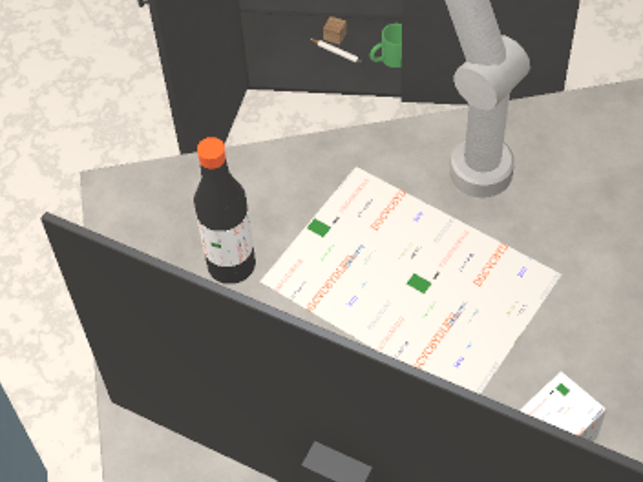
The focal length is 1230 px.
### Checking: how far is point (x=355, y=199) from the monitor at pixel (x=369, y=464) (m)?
0.6m.

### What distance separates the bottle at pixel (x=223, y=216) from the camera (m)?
1.4m.

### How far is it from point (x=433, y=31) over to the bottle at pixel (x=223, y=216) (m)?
1.3m.

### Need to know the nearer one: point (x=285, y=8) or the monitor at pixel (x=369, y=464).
The monitor at pixel (x=369, y=464).

